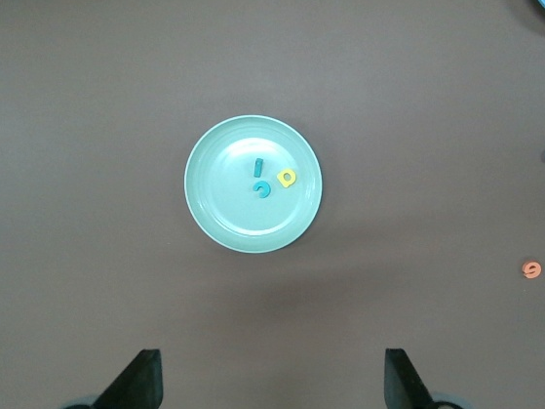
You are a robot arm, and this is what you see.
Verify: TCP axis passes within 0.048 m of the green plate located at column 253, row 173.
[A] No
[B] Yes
A
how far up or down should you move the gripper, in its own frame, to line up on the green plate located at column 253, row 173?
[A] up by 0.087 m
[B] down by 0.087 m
A
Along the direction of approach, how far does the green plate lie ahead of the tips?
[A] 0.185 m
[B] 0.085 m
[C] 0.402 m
C
